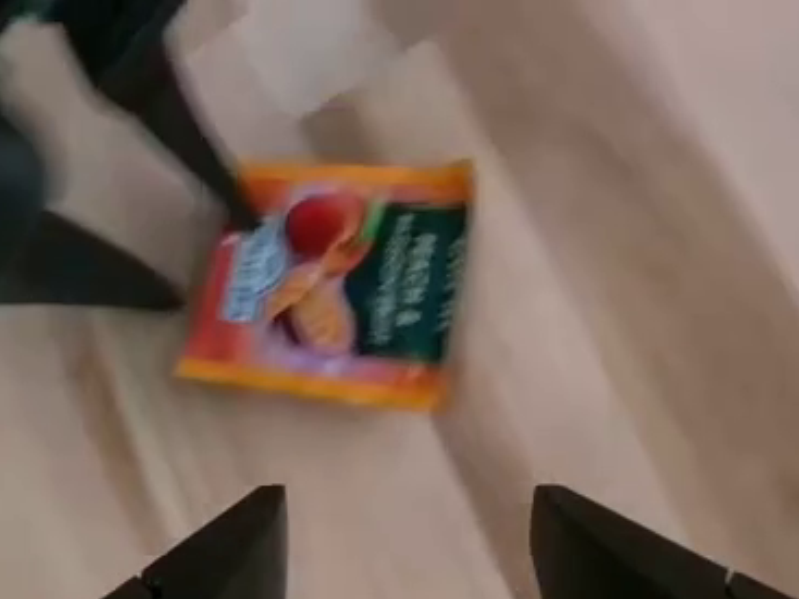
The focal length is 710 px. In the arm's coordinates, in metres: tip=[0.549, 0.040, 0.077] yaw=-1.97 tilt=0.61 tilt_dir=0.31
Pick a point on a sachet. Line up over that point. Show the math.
Sachet: pixel (332, 284)
Spot straight below the gripper: (516, 493)
Offset right in the image ≈ -0.049 m
Offset up in the image ≈ 0.056 m
Image right, in the arm's axes = (cos(yaw), sin(yaw)) = (cos(-1.97), sin(-1.97)) = (-0.389, -0.921)
Image up, in the arm's axes = (-sin(yaw), cos(yaw)) = (0.921, -0.389)
Move = offset right · image right + offset up · image up = -0.049 · (-0.389, -0.921) + 0.056 · (0.921, -0.389) = (0.071, 0.023) m
New position = tip + move = (0.549, 0.040) + (0.071, 0.023) = (0.620, 0.063) m
Length of the move = √(0.071² + 0.023²) = 0.075 m
Lined up already (within 0.02 m)? 0.075 ≥ 0.02, so no
